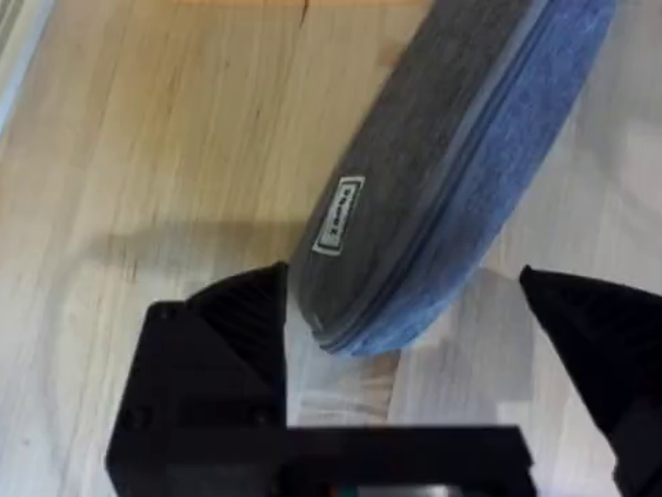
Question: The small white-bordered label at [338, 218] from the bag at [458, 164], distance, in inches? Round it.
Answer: Roughly 2 inches.

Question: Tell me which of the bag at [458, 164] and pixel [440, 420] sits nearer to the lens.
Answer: The bag at [458, 164].

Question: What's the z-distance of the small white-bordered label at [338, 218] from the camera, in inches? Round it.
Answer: Roughly 9 inches.

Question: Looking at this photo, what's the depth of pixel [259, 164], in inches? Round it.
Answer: Roughly 11 inches.

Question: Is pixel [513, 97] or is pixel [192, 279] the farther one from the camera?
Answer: Pixel [192, 279].

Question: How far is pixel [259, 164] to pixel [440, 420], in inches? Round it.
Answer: Roughly 7 inches.

